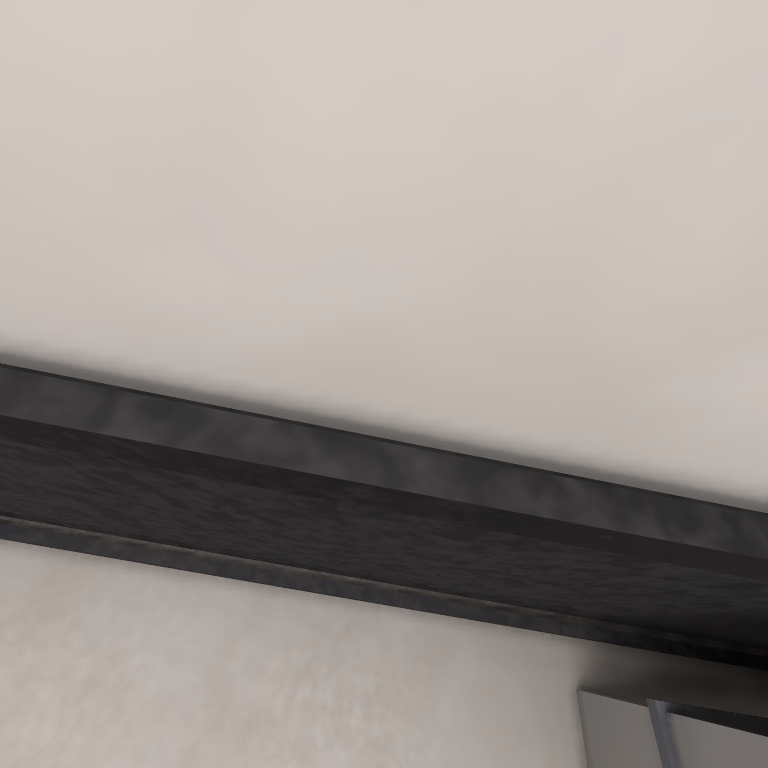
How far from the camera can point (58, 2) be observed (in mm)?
142

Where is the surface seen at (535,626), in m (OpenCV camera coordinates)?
(0.543, 0.869, 1.230)

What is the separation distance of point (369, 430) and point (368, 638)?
1.143m

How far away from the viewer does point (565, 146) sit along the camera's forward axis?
15.8cm

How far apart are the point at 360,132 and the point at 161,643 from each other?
1.509 m

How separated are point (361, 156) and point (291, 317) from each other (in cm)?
13.2

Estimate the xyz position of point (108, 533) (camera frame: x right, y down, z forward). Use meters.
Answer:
(-0.982, 0.533, 1.223)

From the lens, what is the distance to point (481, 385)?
30.8cm

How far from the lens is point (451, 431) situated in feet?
1.250

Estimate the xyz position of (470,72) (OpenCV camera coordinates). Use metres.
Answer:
(0.036, -0.129, 0.142)

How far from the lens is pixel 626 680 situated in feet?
4.063

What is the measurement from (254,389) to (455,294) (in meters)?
0.239

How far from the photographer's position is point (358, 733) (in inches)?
41.48

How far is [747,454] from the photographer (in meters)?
0.339

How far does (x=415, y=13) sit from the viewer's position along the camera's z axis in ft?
0.430

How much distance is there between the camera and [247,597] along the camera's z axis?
120.4 centimetres

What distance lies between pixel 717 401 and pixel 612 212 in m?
0.215

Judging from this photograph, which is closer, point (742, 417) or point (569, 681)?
point (742, 417)

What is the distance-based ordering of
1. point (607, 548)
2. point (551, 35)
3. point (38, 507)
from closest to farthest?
point (551, 35) < point (607, 548) < point (38, 507)

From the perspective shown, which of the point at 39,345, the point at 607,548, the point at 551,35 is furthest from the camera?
the point at 607,548

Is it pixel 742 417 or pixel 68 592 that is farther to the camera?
pixel 68 592

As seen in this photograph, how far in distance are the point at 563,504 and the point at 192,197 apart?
424 mm

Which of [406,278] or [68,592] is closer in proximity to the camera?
[406,278]
